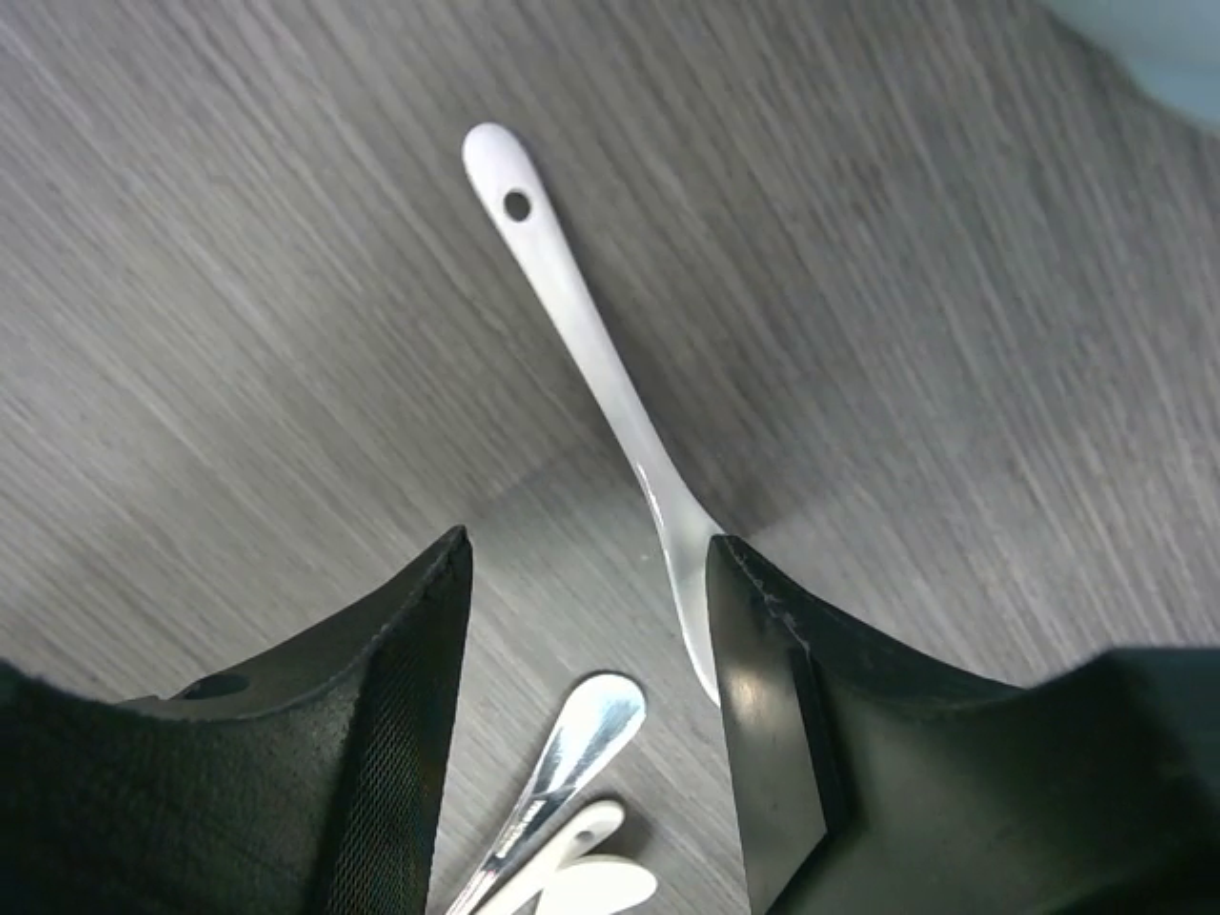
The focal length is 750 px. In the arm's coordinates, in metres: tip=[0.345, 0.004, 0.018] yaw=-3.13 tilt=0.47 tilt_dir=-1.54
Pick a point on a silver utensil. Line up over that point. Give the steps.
Silver utensil: pixel (599, 719)
Spot straight below the gripper: (595, 536)
Gap right in the image ~ 0.000 m
Gap up in the image ~ -0.049 m
Image right, in the arm's axes = (cos(yaw), sin(yaw)) = (cos(-3.13), sin(-3.13)) = (-1.000, -0.012)
Image up, in the arm's axes = (-sin(yaw), cos(yaw)) = (0.012, -1.000)
Move = gap right * image right + gap up * image up = 0.000 * (-1.000, -0.012) + (-0.049) * (0.012, -1.000) = (-0.001, 0.049) m
Goal = tip + move = (0.345, 0.004) + (-0.001, 0.049) = (0.344, 0.053) m
Length of the move = sqrt((-0.001)**2 + 0.049**2) = 0.049 m
Lined up before the move (within 0.02 m)? 0.049 >= 0.02, so no
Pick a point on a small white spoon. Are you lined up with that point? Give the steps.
Small white spoon: pixel (599, 885)
Spot straight below the gripper: (595, 536)
Gap right in the image ~ 0.001 m
Gap up in the image ~ -0.103 m
Image right, in the arm's axes = (cos(yaw), sin(yaw)) = (cos(-3.13), sin(-3.13)) = (-1.000, -0.012)
Image up, in the arm's axes = (-sin(yaw), cos(yaw)) = (0.012, -1.000)
Move = gap right * image right + gap up * image up = 0.001 * (-1.000, -0.012) + (-0.103) * (0.012, -1.000) = (-0.002, 0.103) m
Goal = tip + move = (0.345, 0.004) + (-0.002, 0.103) = (0.343, 0.107) m
Length of the move = sqrt((-0.002)**2 + 0.103**2) = 0.103 m
Lined up (within 0.02 m)? 0.103 >= 0.02, so no
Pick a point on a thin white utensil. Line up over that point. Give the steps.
Thin white utensil: pixel (595, 820)
Spot straight below the gripper: (595, 536)
Gap right in the image ~ 0.000 m
Gap up in the image ~ -0.083 m
Image right, in the arm's axes = (cos(yaw), sin(yaw)) = (cos(-3.13), sin(-3.13)) = (-1.000, -0.012)
Image up, in the arm's axes = (-sin(yaw), cos(yaw)) = (0.012, -1.000)
Move = gap right * image right + gap up * image up = 0.000 * (-1.000, -0.012) + (-0.083) * (0.012, -1.000) = (-0.001, 0.083) m
Goal = tip + move = (0.345, 0.004) + (-0.001, 0.083) = (0.344, 0.087) m
Length of the move = sqrt((-0.001)**2 + 0.083**2) = 0.083 m
Lined up before the move (within 0.02 m)? 0.083 >= 0.02, so no
